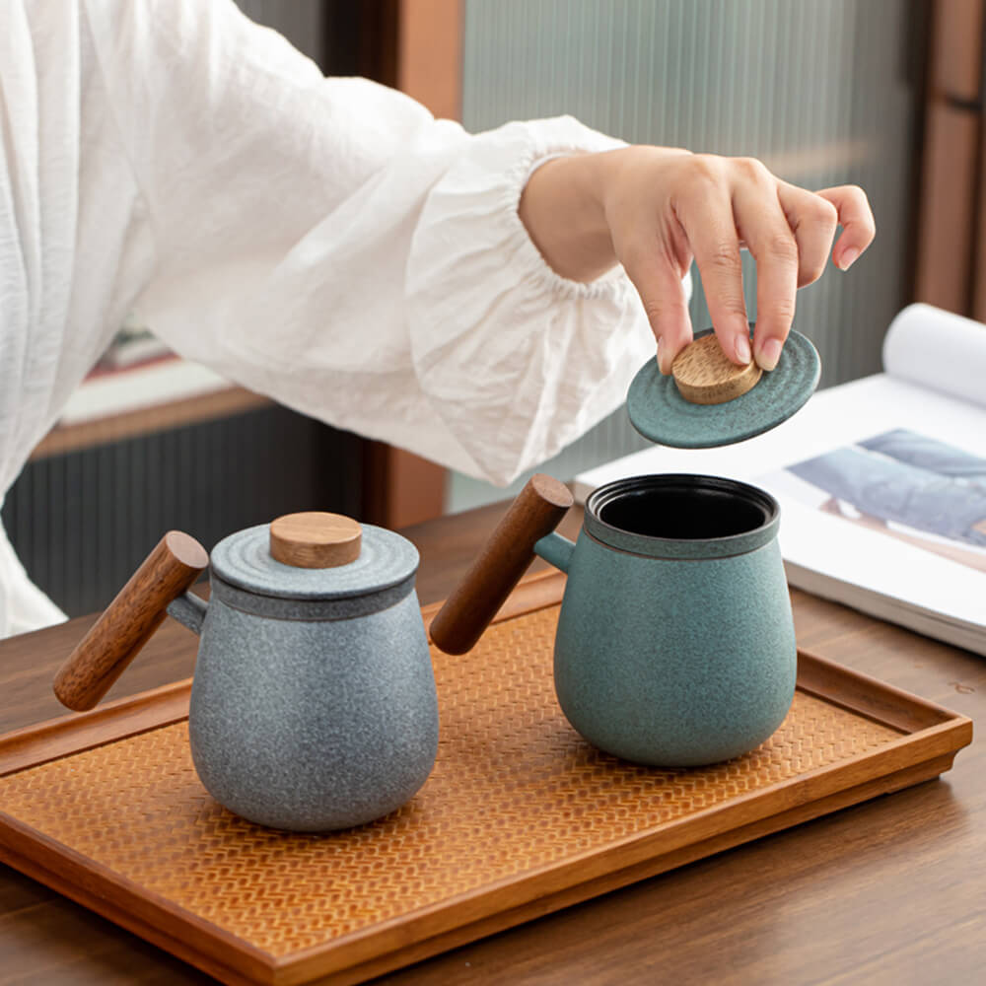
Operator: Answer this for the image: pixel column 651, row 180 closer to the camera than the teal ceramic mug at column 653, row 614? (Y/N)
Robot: N
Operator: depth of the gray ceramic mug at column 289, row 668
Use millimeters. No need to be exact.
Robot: approximately 726 mm
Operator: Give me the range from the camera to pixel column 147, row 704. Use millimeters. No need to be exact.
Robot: approximately 854 mm
